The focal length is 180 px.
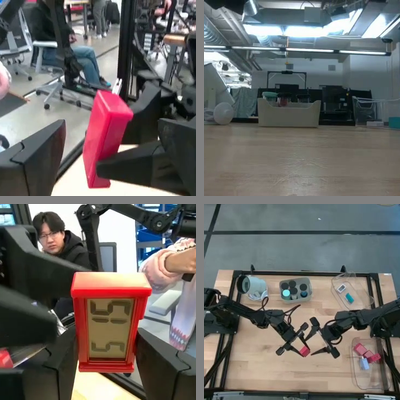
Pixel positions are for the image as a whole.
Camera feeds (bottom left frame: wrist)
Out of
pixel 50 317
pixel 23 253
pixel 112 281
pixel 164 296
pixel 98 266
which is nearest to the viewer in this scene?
pixel 50 317

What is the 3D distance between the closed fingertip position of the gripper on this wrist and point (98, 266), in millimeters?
553

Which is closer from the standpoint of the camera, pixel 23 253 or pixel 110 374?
pixel 23 253

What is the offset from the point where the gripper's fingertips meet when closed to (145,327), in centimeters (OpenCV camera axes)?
(54.8, 27.6, 197.6)

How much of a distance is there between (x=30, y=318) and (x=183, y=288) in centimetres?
98.7

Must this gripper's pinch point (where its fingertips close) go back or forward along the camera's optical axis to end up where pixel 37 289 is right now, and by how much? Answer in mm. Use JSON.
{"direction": "forward", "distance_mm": 29}

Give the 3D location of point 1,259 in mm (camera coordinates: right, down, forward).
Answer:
(-79, -35, 140)

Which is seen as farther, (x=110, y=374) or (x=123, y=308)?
(x=110, y=374)

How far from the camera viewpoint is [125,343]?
0.103m

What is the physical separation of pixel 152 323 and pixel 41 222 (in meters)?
1.628

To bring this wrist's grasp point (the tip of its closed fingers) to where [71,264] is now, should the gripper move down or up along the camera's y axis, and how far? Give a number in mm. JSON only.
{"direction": "up", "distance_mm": 47}

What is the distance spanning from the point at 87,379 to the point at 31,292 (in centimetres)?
34.8

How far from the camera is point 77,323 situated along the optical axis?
9.6cm

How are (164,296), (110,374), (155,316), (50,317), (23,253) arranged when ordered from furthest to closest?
(155,316) → (164,296) → (110,374) → (23,253) → (50,317)

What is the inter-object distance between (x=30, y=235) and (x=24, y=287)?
55mm

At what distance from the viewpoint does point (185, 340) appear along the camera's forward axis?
2.906 ft

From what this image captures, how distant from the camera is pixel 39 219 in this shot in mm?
1136

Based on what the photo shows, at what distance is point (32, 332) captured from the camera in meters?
0.066

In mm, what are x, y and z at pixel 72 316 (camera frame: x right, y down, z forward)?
(-100, 59, 685)

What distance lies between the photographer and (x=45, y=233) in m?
1.151

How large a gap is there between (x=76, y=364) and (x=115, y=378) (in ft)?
1.190

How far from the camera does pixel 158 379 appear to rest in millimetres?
72

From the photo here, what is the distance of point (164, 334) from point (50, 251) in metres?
1.428

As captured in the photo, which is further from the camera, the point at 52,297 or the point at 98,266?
the point at 98,266

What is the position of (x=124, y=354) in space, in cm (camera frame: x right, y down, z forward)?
(1.6, 3.3, 10.9)

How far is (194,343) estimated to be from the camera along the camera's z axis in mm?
874

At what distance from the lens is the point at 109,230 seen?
2712 mm
